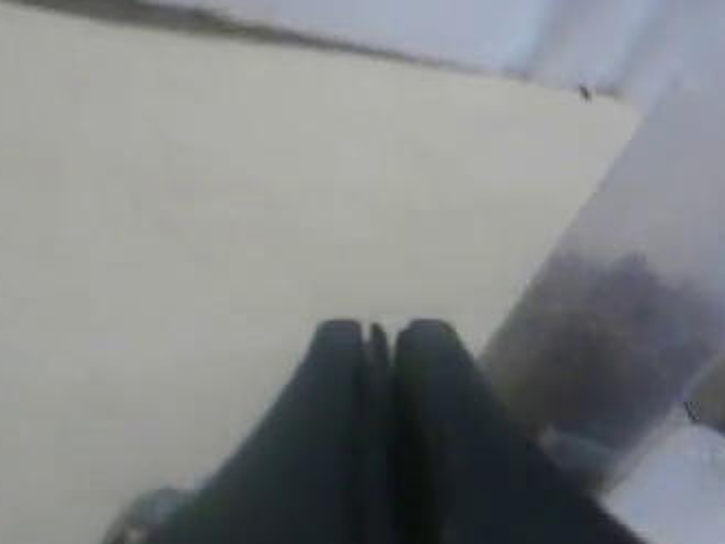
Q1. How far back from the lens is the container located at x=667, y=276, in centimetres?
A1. 37 cm

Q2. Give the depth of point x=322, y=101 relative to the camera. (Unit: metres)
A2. 0.59 m

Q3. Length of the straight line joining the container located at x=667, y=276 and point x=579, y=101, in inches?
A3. 17 in

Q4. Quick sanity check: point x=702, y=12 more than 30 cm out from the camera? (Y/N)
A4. Y

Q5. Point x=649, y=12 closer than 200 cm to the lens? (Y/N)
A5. Y

